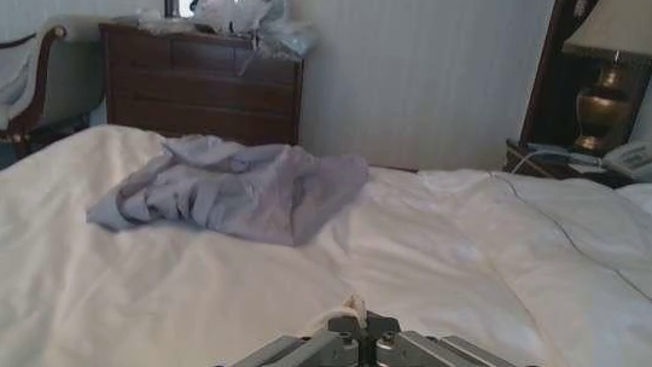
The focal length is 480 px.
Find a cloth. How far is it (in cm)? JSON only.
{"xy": [273, 194], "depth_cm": 95.2}
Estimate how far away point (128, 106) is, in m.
2.832
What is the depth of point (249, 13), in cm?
267.7
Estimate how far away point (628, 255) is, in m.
0.870
